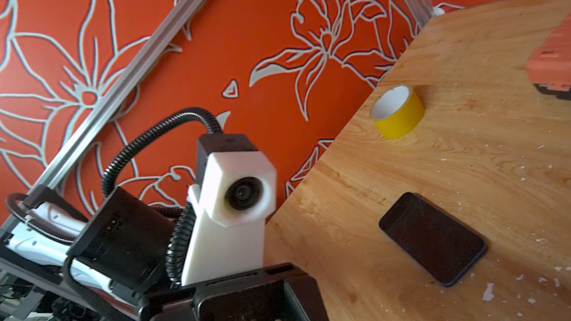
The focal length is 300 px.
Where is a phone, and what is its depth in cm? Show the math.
Pixel: (432, 235)
Endpoints: (412, 257), (450, 216)
Apparent span = √((450 − 412)² + (257 − 216)²) = 56 px
Actual span ≈ 7.3 cm
Depth = focal length × actual span ÷ apparent span = 300 × 7.3 ÷ 56 = 39.1 cm
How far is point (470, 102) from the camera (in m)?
0.507
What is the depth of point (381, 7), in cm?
76.2
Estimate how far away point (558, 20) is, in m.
0.474
